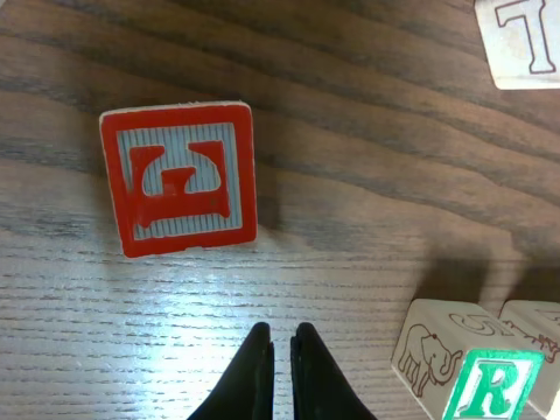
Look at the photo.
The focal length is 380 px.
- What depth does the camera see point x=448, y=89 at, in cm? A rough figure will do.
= 12
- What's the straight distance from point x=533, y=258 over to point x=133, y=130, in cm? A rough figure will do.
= 15
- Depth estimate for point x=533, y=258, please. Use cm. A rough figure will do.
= 15
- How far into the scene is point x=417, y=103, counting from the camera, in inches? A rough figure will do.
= 5
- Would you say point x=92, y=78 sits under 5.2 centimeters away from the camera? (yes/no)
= No
